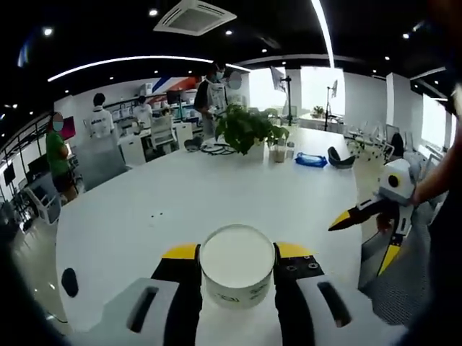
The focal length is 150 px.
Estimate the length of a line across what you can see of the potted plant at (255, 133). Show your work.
Actual size ≈ 29.0 cm
Endpoints: (225, 116), (272, 144)
Size in pixels = √((272 - 225)² + (144 - 116)²) = 55 px
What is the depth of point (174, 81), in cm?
502.8
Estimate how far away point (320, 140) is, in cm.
122.5
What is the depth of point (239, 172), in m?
0.723
